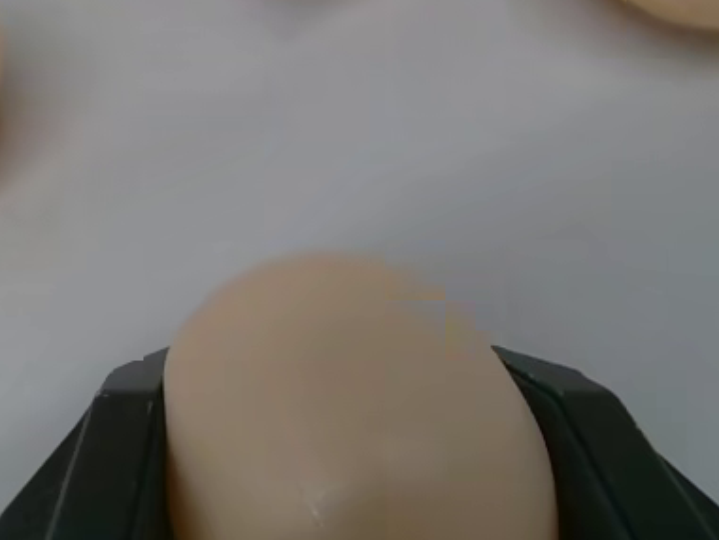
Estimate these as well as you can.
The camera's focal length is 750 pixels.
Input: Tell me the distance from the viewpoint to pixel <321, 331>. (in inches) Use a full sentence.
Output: From where the picture was taken, pixel <321, 331> is about 3.0 inches away.
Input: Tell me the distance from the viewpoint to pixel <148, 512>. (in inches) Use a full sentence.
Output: From where the picture was taken, pixel <148, 512> is about 2.5 inches away.
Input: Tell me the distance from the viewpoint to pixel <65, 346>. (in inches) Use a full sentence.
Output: From where the picture was taken, pixel <65, 346> is about 3.7 inches away.
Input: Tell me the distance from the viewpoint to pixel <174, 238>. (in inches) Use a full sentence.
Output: From where the picture was taken, pixel <174, 238> is about 4.1 inches away.
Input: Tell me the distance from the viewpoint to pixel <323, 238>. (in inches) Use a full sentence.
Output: From where the picture was taken, pixel <323, 238> is about 4.1 inches away.
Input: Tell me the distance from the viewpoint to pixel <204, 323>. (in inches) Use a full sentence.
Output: From where the picture was taken, pixel <204, 323> is about 3.2 inches away.
